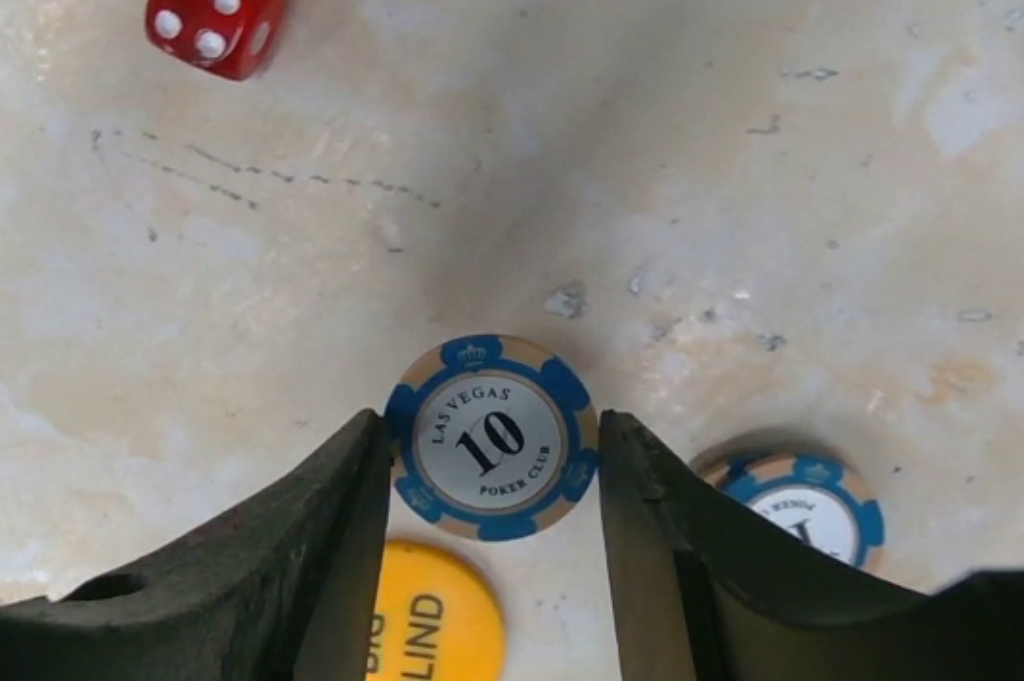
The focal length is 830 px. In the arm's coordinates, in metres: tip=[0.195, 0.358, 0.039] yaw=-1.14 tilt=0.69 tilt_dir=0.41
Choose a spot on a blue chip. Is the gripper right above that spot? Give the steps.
Blue chip: at (489, 410)
Where the gripper would land: (499, 424)
Offset right in the picture ~ -0.002 m
Offset up in the picture ~ 0.003 m
Picture right, in the arm's axes = (cos(yaw), sin(yaw)) = (cos(-1.14), sin(-1.14)) = (0.418, -0.909)
Picture up, in the arm's axes = (-sin(yaw), cos(yaw)) = (0.909, 0.418)
Move = offset right * picture right + offset up * picture up = -0.002 * (0.418, -0.909) + 0.003 * (0.909, 0.418) = (0.002, 0.003) m
New position = tip + move = (0.195, 0.358) + (0.002, 0.003) = (0.197, 0.361) m
Length of the move = sqrt(0.002**2 + 0.003**2) = 0.004 m
Lined up (within 0.02 m)? 0.004 < 0.02, so yes
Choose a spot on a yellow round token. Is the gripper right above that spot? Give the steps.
Yellow round token: at (439, 620)
Where the gripper would land: (499, 424)
Offset right in the picture ~ -0.013 m
Offset up in the picture ~ -0.052 m
Picture right, in the arm's axes = (cos(yaw), sin(yaw)) = (cos(-1.14), sin(-1.14)) = (0.418, -0.909)
Picture up, in the arm's axes = (-sin(yaw), cos(yaw)) = (0.909, 0.418)
Move = offset right * picture right + offset up * picture up = -0.013 * (0.418, -0.909) + (-0.052) * (0.909, 0.418) = (-0.053, -0.010) m
New position = tip + move = (0.195, 0.358) + (-0.053, -0.010) = (0.142, 0.348) m
Length of the move = sqrt((-0.053)**2 + (-0.010)**2) = 0.054 m
Lined up (within 0.02 m)? 0.054 >= 0.02, so no
